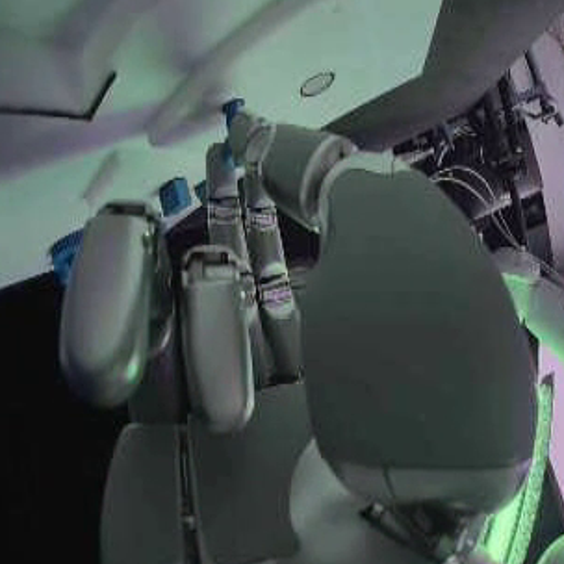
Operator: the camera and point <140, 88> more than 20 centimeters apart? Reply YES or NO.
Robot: NO
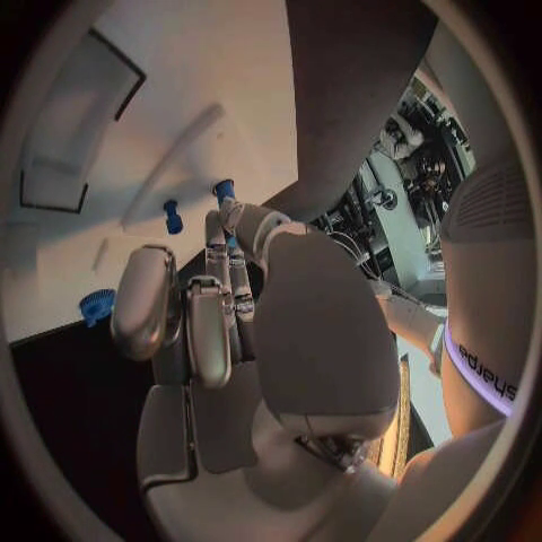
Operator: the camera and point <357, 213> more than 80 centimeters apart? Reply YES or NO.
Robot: NO
